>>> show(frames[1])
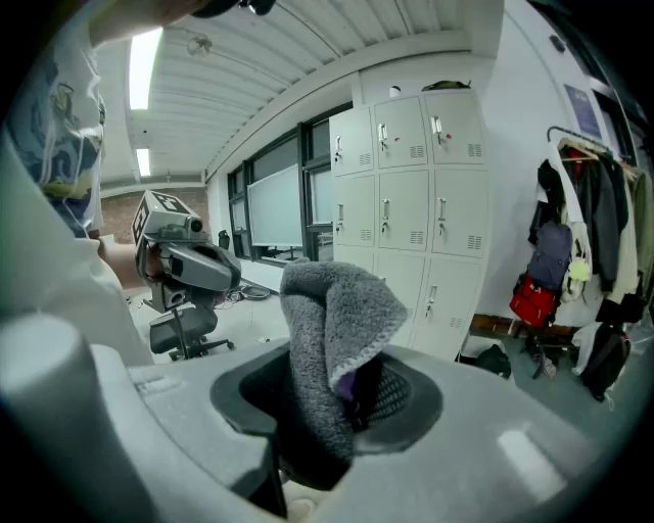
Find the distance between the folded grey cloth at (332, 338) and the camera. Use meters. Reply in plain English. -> The estimated depth of the folded grey cloth at (332, 338) from the camera is 0.073 m.
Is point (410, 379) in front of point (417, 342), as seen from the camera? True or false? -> True
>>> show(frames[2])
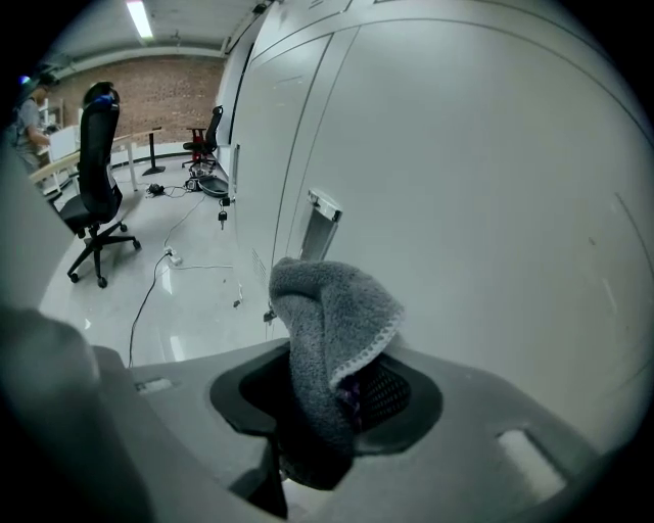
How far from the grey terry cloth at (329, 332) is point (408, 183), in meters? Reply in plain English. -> The distance from point (408, 183) to the grey terry cloth at (329, 332) is 0.089 m.
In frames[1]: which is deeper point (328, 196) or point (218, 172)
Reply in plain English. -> Of point (328, 196) and point (218, 172), the one sitting further away is point (218, 172).
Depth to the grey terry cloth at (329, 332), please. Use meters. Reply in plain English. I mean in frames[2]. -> Seen from the camera, the grey terry cloth at (329, 332) lies at a depth of 0.078 m.
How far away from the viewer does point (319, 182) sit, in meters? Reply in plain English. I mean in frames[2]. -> The distance from the camera to point (319, 182) comes out to 0.114 m.
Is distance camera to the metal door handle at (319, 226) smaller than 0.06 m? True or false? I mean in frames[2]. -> False
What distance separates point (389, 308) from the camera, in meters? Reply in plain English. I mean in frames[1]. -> Point (389, 308) is at a depth of 0.069 m.
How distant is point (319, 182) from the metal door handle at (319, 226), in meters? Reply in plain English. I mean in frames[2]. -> The segment joining the metal door handle at (319, 226) and point (319, 182) has a length of 0.035 m.
